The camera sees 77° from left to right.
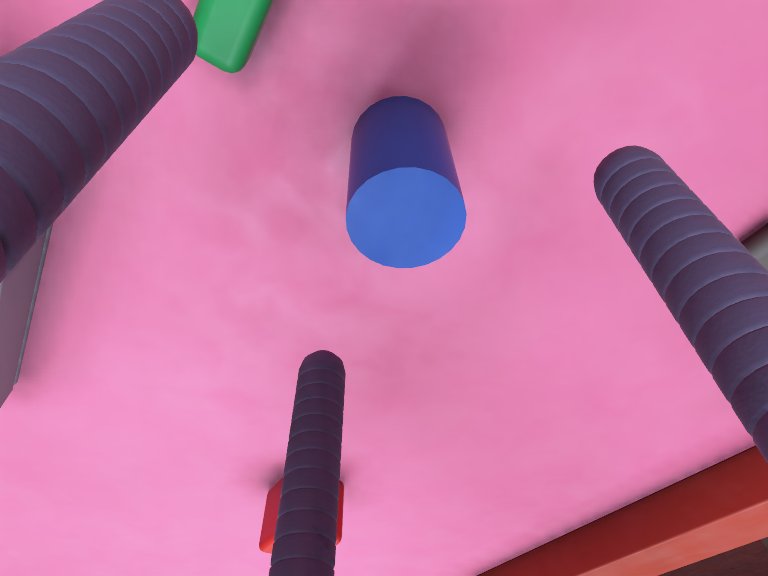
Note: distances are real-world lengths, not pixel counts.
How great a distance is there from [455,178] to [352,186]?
0.031 m

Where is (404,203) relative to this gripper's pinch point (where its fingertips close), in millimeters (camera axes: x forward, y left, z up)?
(1, -8, 2)

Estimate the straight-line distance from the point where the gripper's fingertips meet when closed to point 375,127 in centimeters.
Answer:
3.5

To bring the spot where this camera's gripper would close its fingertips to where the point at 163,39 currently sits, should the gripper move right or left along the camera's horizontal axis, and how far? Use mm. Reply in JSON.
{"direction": "left", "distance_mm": 37}

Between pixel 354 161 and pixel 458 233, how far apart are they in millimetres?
41

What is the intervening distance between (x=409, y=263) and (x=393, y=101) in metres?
0.058

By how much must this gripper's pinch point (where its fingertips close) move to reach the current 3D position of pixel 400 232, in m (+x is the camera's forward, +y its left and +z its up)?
(0.008, -0.007, -0.005)

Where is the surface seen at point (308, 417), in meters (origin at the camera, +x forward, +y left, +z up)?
(0.152, 0.024, -0.041)

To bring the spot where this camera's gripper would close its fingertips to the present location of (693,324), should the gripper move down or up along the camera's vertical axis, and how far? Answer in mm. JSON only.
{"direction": "down", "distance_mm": 29}

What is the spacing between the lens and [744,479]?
1.092 ft

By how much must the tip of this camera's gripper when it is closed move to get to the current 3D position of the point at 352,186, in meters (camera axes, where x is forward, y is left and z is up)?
(0.005, 0.007, 0.008)

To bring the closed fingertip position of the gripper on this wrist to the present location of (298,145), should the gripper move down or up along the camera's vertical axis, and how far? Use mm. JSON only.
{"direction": "up", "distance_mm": 32}

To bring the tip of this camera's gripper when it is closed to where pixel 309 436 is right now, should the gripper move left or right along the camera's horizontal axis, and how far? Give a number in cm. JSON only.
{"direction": "left", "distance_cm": 2.0}

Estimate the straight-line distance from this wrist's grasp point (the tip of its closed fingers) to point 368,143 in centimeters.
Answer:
2.6

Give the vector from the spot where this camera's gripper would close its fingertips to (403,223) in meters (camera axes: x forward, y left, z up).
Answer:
(0.006, -0.008, -0.003)

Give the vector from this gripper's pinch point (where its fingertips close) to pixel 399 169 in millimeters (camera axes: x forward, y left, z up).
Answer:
(-6, -7, 10)

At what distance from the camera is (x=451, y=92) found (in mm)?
171

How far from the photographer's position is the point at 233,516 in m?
0.399

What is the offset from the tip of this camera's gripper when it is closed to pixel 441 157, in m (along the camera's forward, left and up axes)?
(0.005, -0.019, 0.017)

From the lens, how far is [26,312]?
0.733 feet
